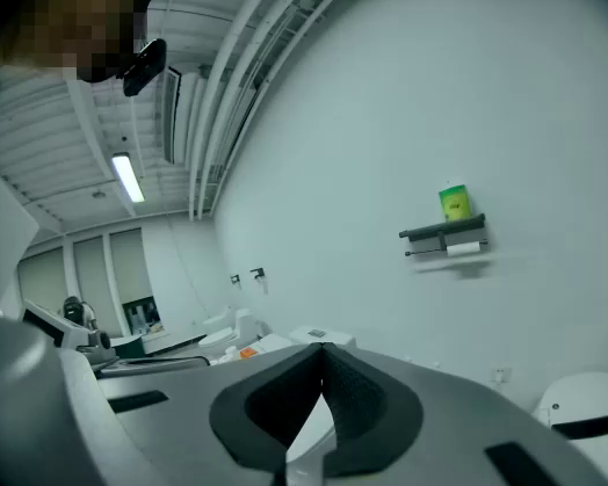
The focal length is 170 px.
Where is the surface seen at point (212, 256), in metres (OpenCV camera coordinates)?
(-2.118, 0.306, 3.888)

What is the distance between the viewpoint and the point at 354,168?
789 mm

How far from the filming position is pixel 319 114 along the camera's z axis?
35.18 inches

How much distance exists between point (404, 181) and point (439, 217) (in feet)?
0.644

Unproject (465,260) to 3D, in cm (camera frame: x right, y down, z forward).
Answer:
(56.4, 5.5, 46.4)

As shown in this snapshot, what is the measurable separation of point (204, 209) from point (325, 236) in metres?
3.719

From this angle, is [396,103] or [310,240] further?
[310,240]

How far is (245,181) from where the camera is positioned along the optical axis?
1.959 meters

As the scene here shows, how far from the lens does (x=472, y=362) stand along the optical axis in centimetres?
43.4

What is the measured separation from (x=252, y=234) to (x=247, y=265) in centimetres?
59.3

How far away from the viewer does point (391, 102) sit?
0.564 metres

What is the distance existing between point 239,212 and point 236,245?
664 mm

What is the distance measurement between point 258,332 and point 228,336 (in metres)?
0.405

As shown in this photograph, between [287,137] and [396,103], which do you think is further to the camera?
[287,137]

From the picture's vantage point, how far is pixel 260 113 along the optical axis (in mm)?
1451

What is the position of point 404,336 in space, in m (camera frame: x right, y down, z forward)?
(0.487, 0.464, 0.709)

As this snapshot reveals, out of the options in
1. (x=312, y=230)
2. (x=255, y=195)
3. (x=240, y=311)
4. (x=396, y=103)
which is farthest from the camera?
(x=240, y=311)

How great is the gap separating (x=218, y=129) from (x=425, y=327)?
7.583ft

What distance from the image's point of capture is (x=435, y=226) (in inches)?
19.77

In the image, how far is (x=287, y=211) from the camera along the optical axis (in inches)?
53.00

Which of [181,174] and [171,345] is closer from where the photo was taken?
[181,174]

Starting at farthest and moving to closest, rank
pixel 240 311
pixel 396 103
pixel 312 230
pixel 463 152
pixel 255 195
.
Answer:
pixel 240 311
pixel 255 195
pixel 312 230
pixel 396 103
pixel 463 152

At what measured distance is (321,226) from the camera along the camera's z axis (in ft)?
3.469
